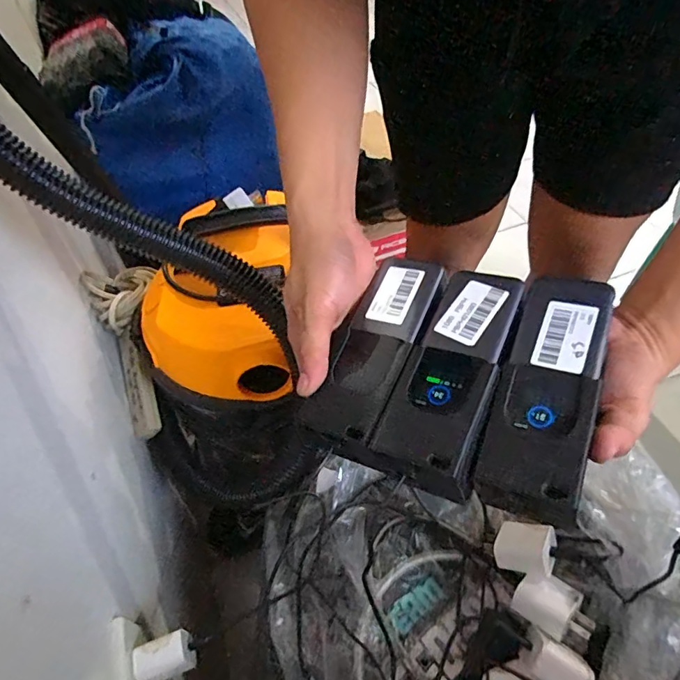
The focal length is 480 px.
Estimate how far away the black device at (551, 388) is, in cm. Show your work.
Opposite edges: (568, 279), (521, 515)
True span ≈ 15.0 cm
Span in the image = √((568 - 521)² + (515 - 279)²) = 241 px
Depth = focal length · true span / span in the image = 480 · 15.0 / 241 = 29.9 cm
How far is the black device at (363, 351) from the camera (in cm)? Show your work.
Opposite edges: (413, 260), (327, 439)
True span ≈ 14.3 cm
Span in the image = √((413 - 327)² + (439 - 260)²) = 199 px
Depth = focal length · true span / span in the image = 480 · 14.3 / 199 = 34.5 cm
